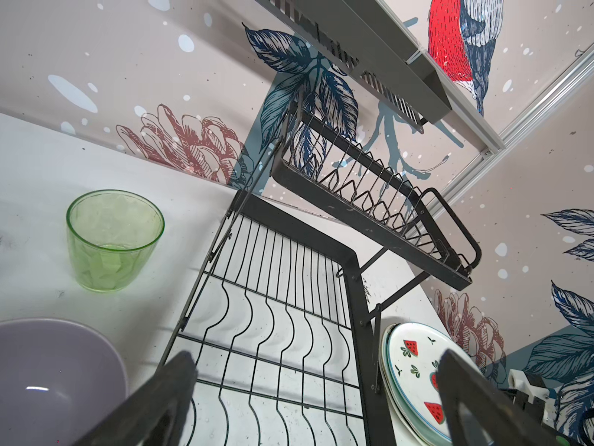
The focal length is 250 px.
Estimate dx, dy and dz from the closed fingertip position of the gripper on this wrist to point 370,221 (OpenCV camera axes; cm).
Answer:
(6.5, -5.1, 14.1)

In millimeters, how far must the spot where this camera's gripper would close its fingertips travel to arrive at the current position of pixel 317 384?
318

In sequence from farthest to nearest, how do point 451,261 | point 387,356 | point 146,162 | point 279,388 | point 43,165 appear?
point 146,162 > point 387,356 > point 43,165 > point 279,388 > point 451,261

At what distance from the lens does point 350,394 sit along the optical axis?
0.382 m

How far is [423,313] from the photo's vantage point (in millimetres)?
668

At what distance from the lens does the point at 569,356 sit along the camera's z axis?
1.669 feet

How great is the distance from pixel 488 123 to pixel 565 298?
0.424m

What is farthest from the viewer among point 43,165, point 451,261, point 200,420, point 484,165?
point 484,165

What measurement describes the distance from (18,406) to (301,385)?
0.271 meters

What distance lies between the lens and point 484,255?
68.5 centimetres

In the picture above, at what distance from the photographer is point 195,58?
0.439 m

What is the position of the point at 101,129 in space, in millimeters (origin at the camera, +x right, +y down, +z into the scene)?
(-350, -158, 475)

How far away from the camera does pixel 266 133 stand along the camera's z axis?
55.8 centimetres

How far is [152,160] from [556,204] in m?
0.933

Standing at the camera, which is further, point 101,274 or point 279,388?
point 279,388

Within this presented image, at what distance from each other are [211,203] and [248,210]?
80 mm

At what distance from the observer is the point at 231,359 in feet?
1.078

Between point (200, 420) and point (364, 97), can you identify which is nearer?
point (200, 420)

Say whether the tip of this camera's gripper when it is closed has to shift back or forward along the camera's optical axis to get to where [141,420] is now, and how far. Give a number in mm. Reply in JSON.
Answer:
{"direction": "back", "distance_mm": 24}

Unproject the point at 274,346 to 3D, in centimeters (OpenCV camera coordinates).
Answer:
(-3.0, 16.6, 36.6)

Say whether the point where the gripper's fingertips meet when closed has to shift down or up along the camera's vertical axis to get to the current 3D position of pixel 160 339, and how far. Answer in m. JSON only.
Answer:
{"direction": "down", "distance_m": 0.080}

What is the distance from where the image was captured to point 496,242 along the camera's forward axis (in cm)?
66.3

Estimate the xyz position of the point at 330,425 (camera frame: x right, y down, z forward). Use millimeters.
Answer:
(46, 254, 339)

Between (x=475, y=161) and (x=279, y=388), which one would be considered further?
(x=475, y=161)

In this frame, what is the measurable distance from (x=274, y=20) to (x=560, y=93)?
74.3 centimetres

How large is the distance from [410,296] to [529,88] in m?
0.601

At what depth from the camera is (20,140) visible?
1.261 feet
